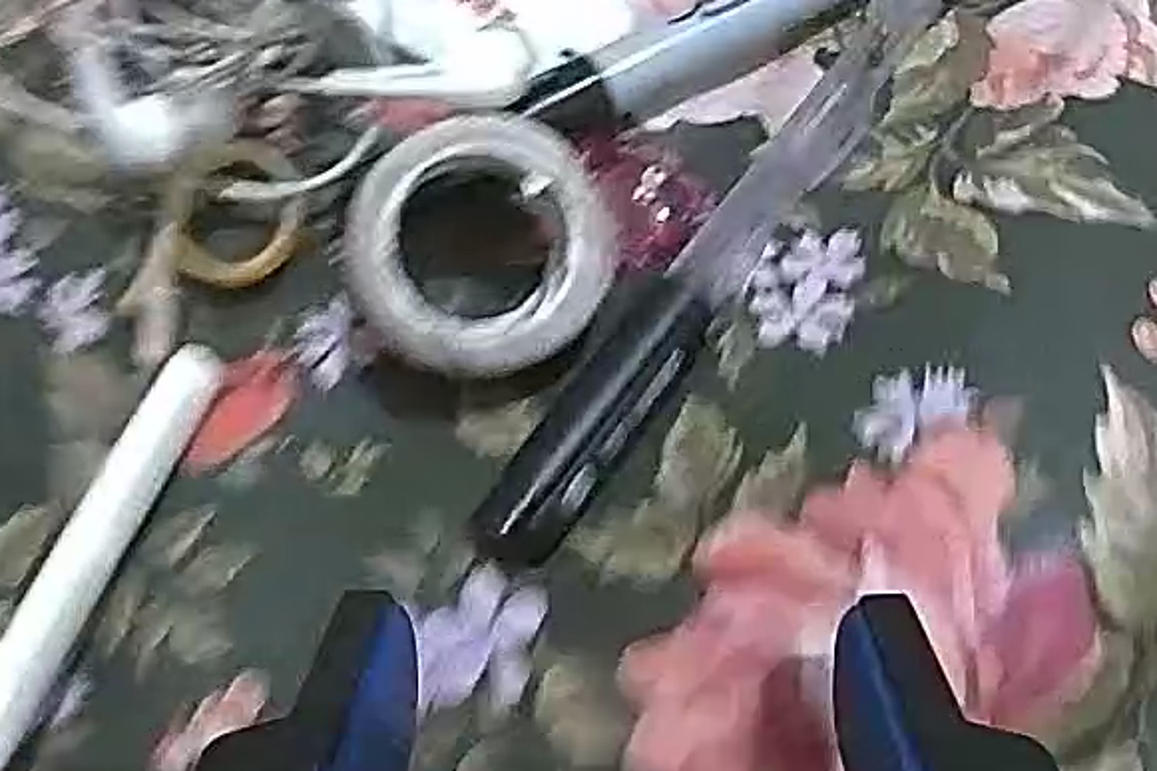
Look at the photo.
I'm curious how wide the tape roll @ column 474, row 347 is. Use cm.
3.9

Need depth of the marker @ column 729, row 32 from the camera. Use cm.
20.7

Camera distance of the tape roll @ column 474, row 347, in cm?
17.7

